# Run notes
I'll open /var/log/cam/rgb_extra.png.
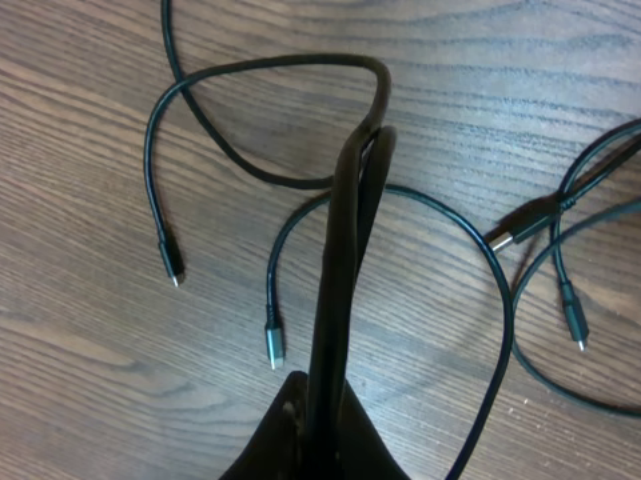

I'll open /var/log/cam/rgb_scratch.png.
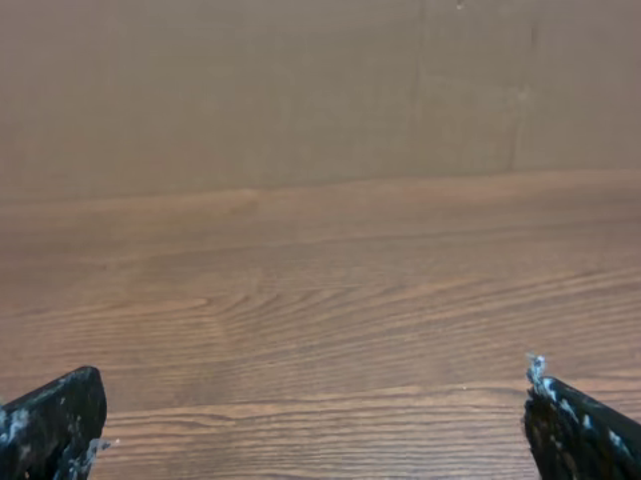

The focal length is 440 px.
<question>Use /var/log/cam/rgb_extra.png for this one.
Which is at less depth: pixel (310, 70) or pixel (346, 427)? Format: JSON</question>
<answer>{"estimate": "pixel (346, 427)"}</answer>
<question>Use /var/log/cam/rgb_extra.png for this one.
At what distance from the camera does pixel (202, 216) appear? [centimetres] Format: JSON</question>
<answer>{"estimate_cm": 26.3}</answer>
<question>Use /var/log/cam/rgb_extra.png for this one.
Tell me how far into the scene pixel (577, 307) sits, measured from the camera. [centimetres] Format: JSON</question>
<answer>{"estimate_cm": 24.3}</answer>
